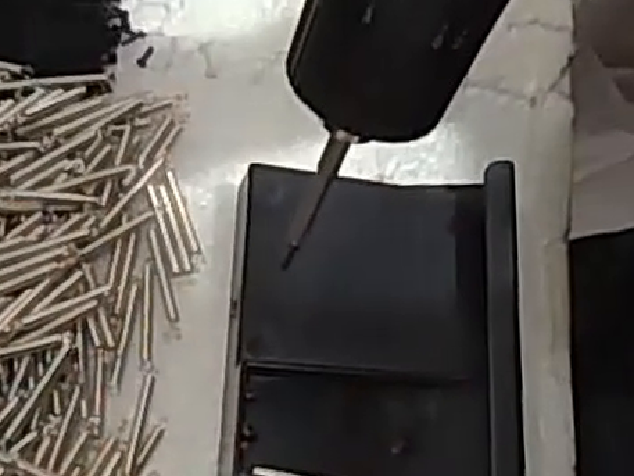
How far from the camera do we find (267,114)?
13.47 inches

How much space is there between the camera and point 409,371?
286 mm

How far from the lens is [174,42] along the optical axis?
0.35 metres

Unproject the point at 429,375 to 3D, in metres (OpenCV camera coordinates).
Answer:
(0.031, 0.038, 0.286)

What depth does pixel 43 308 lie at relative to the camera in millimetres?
290

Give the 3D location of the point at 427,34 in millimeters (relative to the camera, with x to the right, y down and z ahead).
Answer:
(19, -35, 186)

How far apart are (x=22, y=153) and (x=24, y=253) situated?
3.4cm

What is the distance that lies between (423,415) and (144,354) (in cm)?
8.3

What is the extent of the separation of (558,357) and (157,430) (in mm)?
123

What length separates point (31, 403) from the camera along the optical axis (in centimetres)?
28.1

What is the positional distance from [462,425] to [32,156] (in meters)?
0.15

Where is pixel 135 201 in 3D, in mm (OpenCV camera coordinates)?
(-56, -11, 319)

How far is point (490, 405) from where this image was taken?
28.5 centimetres

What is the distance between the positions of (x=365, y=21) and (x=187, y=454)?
0.491 feet

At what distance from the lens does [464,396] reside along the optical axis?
285 mm

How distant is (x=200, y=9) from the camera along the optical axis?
36.0 cm

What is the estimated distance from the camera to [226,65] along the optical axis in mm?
350
